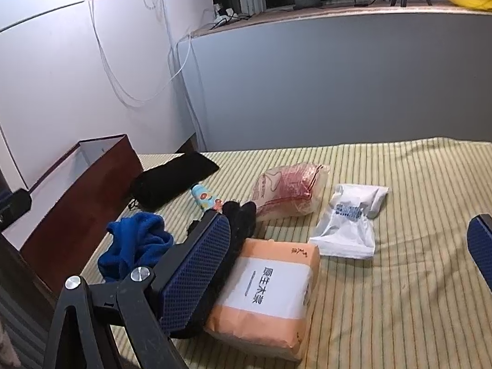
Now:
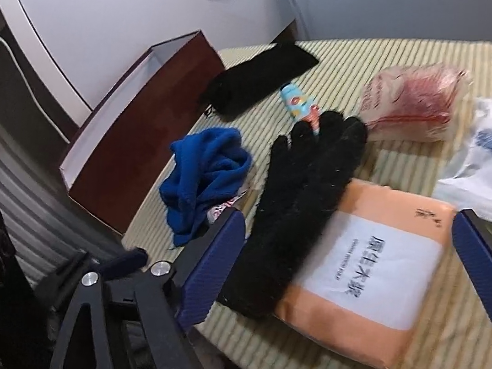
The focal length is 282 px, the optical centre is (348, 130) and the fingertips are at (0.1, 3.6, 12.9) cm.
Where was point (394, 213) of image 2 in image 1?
[277, 253]
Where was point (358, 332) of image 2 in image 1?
[265, 325]
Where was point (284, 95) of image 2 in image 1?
[194, 192]
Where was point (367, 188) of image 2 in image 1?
[258, 242]
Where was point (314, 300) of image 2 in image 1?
[231, 311]
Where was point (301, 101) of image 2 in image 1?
[208, 196]
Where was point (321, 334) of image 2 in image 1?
[240, 333]
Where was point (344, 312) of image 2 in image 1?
[253, 314]
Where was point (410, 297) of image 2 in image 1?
[295, 298]
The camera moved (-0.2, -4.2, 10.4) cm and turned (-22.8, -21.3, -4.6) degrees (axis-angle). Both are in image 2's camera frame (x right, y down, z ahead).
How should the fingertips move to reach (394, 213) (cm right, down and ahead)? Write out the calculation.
Same point in image 1: (277, 253)
Lens distortion: too large to triangulate
Depth ≈ 16.4 cm
Right of the camera ≈ 2.8 cm
Down from the camera ≈ 5.0 cm
From the fingertips = (right, down, depth) - fingertips = (2.8, 5.0, 16.4) - (0.1, 3.6, 12.9) = (2.7, 1.4, 3.5) cm
Between the fingers? no
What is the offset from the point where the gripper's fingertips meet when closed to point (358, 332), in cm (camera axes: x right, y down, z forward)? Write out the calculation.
Same point in image 1: (265, 325)
Lens distortion: large, but it mostly cancels out here
Without the rotation = (265, 325) rotated by (22.8, 21.3, 4.6) degrees = (369, 183)
Parallax in y = 183 - 332 = -149 px
Pixels from centre = 183 - 130 = 53 px
Depth = (focal length × move down - pixels from centre × move ahead) / parallax = (282 × (-4.2) - 53 × 10.4) / (-149) = (-1184.4 - 551.2) / (-149) = -1735.6 / (-149) = 11.6 cm
Right of the camera ≈ 0.5 cm
Down from the camera ≈ 10.2 cm
From the fingertips = (right, down, depth) - fingertips = (0.5, 10.2, 11.6) - (0.1, 3.6, 12.9) = (0.4, 6.6, -1.3) cm
Between the fingers? no
